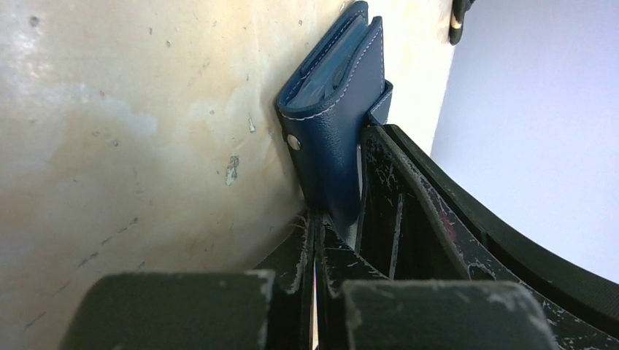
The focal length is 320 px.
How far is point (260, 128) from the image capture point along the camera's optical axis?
0.10 m

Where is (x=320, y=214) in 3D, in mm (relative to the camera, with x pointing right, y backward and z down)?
(2, -136, 17)

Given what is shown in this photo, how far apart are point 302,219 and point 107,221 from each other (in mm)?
75

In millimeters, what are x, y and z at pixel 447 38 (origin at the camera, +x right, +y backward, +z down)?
(190, -448, -196)

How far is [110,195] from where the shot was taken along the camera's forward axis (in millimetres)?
62

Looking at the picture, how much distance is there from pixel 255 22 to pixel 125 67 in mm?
41

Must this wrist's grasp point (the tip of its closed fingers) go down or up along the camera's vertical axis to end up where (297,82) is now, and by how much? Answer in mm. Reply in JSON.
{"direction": "up", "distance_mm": 51}

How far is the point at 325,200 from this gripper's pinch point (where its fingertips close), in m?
0.02

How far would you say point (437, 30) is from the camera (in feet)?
1.18

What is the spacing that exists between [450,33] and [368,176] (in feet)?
1.28

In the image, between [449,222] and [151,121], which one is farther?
[449,222]

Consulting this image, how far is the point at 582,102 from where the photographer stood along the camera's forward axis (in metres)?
0.56

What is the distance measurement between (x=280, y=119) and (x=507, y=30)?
644 mm

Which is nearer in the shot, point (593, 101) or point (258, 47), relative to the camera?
point (258, 47)

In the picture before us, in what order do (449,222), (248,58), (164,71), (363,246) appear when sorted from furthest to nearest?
(363,246)
(449,222)
(248,58)
(164,71)

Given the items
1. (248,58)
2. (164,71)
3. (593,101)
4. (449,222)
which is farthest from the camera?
(593,101)

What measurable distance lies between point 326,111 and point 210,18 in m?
0.04

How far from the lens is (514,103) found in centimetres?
60.4

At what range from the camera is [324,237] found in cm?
10.7

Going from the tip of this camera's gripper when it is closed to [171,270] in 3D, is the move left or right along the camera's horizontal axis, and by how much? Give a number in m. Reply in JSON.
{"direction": "left", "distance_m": 0.037}

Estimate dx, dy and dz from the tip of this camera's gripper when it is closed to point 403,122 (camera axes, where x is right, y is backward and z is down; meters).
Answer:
(0.087, -0.161, -0.071)

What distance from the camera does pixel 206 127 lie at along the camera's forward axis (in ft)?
0.26

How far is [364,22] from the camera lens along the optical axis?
13.7cm

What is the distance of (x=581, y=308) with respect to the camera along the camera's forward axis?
95 millimetres

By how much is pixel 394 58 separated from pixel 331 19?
11.0 cm

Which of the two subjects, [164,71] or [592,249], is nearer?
[164,71]

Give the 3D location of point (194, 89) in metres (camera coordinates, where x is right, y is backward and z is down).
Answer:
(-0.028, -0.074, -0.020)
